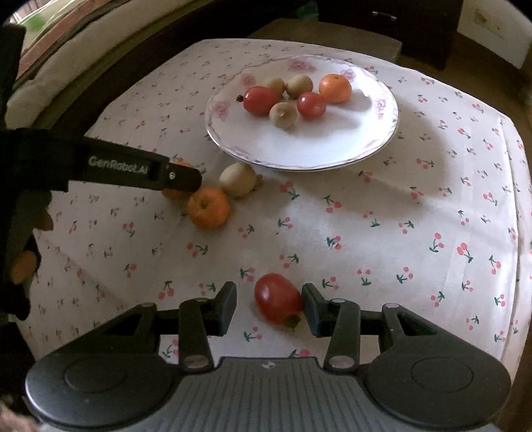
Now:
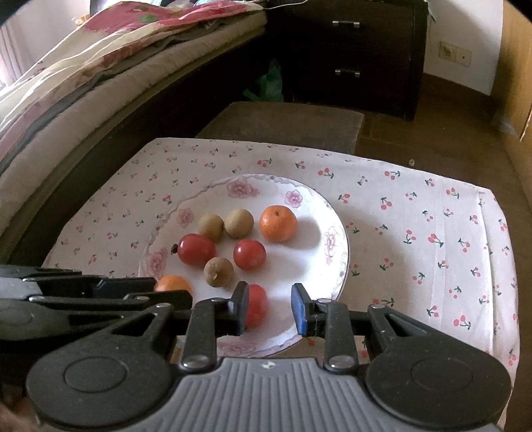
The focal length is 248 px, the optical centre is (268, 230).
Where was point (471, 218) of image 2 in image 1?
[493, 129]
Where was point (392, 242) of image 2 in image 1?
[428, 124]
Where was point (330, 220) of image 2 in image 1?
[381, 90]
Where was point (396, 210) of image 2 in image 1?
[430, 105]
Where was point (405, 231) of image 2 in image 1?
[439, 120]
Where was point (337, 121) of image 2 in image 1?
[378, 42]
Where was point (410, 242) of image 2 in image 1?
[443, 128]
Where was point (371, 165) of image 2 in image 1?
[410, 71]
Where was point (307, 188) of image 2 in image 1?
[360, 68]
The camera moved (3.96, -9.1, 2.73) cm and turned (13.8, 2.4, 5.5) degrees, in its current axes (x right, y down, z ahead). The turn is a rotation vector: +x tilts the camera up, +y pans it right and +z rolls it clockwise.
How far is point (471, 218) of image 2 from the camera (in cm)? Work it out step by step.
Same point in image 1: (493, 129)
Lens distortion: too large to triangulate
Depth by eye ≈ 21.3 cm
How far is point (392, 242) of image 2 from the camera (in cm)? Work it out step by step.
Same point in image 1: (428, 124)
Lens distortion: too large to triangulate
Depth by eye ≈ 22.1 cm
